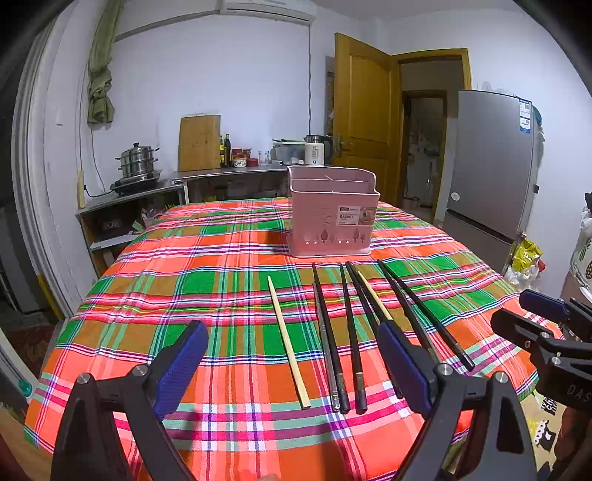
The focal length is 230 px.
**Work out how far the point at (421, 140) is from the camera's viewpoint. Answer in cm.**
Around 313.1 centimeters.

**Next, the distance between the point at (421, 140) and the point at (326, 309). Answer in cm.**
Around 419.9 centimeters.

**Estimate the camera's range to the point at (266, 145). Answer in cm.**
Around 171.4 centimeters.

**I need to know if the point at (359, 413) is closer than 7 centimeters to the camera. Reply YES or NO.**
NO.

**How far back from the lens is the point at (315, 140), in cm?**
Around 145.0 centimeters.

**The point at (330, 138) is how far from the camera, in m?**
Around 1.470 meters.

